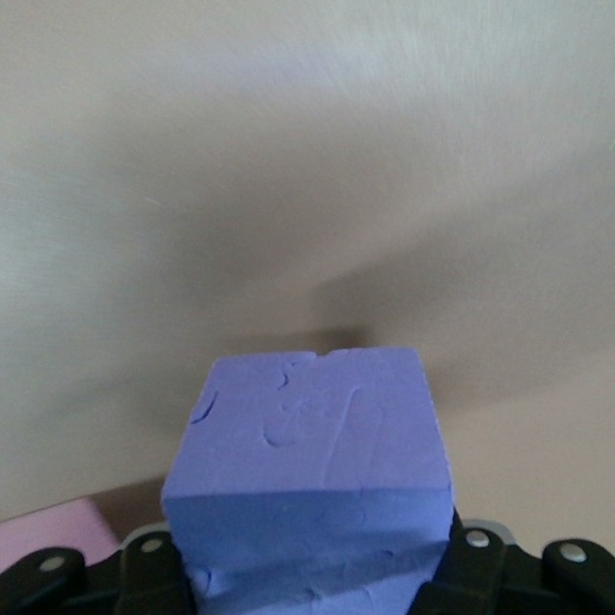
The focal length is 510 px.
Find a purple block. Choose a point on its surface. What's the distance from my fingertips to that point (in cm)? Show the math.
Where the fingertips would meet: at (326, 487), depth ~ 16.4 cm
Purple block: at (309, 491), depth ~ 10.4 cm
Ahead = object depth - fingertip depth = 10.4 - 16.4 = -6.0 cm
Right of the fingertips ~ 0.0 cm
Down from the fingertips ~ -2.1 cm
Distance = sqrt(ahead**2 + right**2 + down**2) = sqrt((-6.0)**2 + 0.0**2 + (-2.1)**2) = 6.4 cm
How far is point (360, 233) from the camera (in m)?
0.19
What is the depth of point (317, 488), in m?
0.10
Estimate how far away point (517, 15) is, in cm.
16.3
